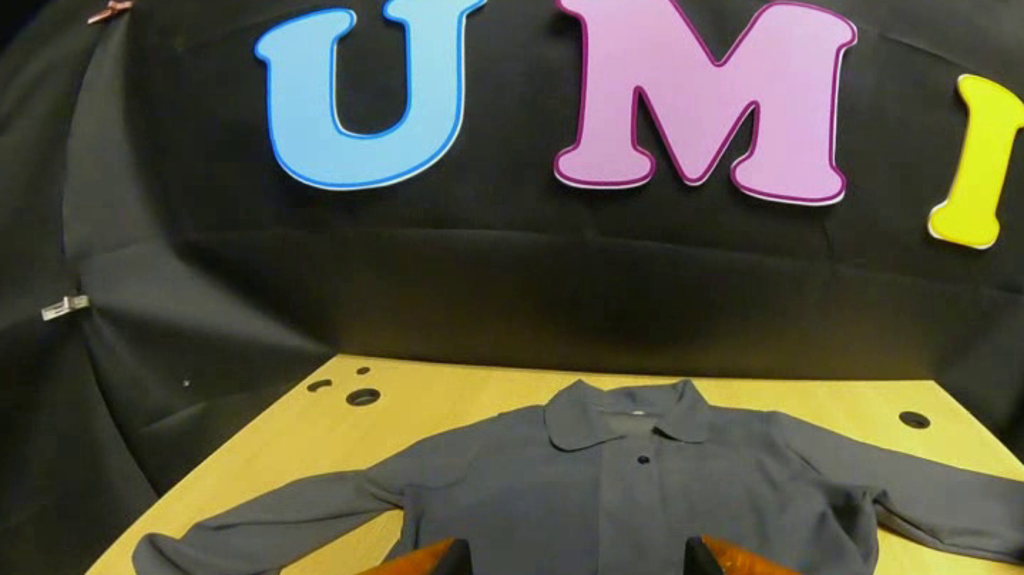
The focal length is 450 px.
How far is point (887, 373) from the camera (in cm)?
65.9
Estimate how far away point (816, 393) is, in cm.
64.9
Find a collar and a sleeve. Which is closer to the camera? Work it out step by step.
Collar: pixel (672, 402), depth ≈ 62.3 cm
Sleeve: pixel (305, 505), depth ≈ 39.0 cm
Depths: 39.0 < 62.3
Closer: sleeve
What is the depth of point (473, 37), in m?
0.410
